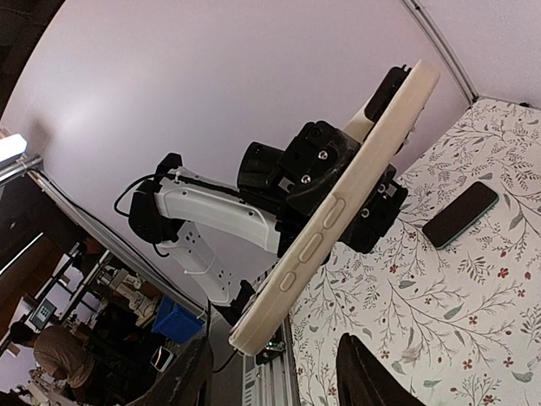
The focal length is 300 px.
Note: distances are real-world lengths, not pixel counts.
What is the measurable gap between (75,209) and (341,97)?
0.780m

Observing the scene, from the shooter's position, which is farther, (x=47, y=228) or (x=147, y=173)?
(x=47, y=228)

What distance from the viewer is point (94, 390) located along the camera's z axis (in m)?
2.279

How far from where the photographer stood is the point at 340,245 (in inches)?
26.45

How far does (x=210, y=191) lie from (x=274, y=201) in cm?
10.4

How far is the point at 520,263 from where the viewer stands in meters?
0.299

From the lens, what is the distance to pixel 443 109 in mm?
688

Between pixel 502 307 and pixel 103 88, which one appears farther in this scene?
pixel 103 88

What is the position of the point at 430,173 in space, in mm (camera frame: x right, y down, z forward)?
(355, -66, 588)

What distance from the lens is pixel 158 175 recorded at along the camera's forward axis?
39.8cm

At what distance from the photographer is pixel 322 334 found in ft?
1.675

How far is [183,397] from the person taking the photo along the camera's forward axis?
2.68 inches

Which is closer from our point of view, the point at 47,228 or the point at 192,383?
the point at 192,383

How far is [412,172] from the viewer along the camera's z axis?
25.30 inches

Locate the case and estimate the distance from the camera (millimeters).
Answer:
(337, 211), 101 millimeters

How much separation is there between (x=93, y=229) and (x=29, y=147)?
322 mm

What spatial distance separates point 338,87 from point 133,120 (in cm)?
50.4

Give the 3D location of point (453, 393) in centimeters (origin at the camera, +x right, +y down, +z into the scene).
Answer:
(22.3, 23.2, 26.0)
